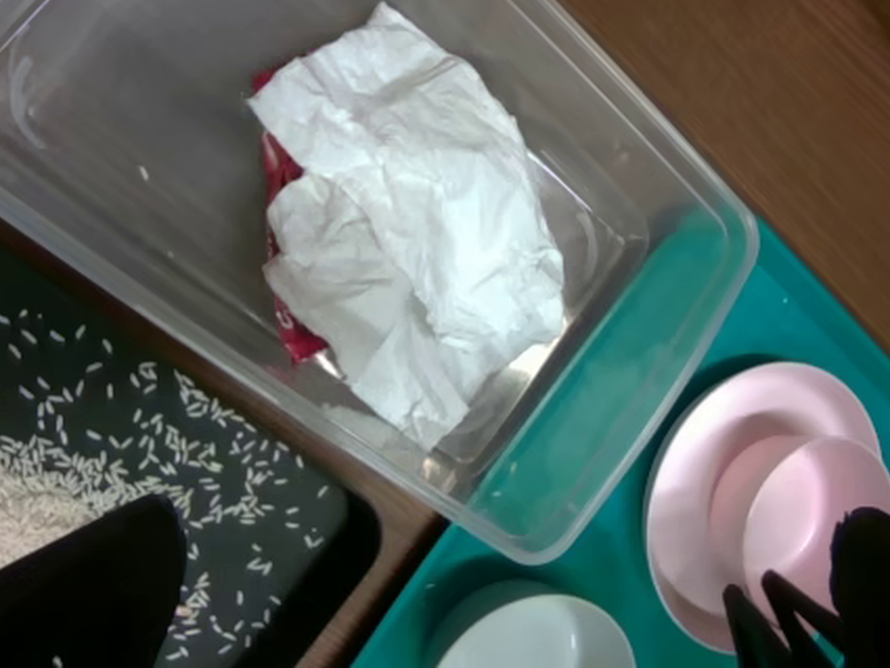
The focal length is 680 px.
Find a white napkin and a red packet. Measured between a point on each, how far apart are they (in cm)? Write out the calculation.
White napkin: at (417, 273), depth: about 30.6 cm
Red packet: at (283, 168), depth: about 29.1 cm
Gap across the image: about 7.1 cm
Depth gap = 30.6 - 29.1 = 1.5 cm
Straight-line distance = sqrt(gap across the image^2 + depth gap^2) = sqrt(7.1^2 + 1.5^2) = 7.3 cm
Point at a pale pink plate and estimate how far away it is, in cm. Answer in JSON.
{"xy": [786, 398], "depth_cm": 43.8}
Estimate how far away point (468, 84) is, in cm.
32.0
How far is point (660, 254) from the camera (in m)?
0.39
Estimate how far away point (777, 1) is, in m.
0.44
